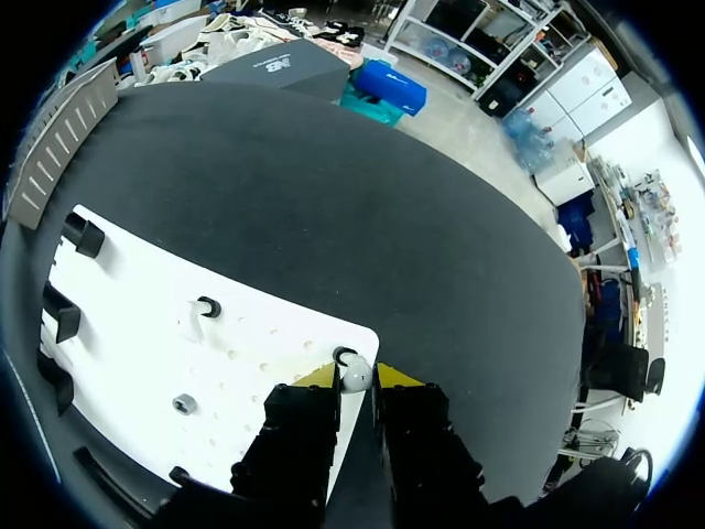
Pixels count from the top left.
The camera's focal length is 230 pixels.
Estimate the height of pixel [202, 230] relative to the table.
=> 0.0 in.
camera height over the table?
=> 5.5 in.
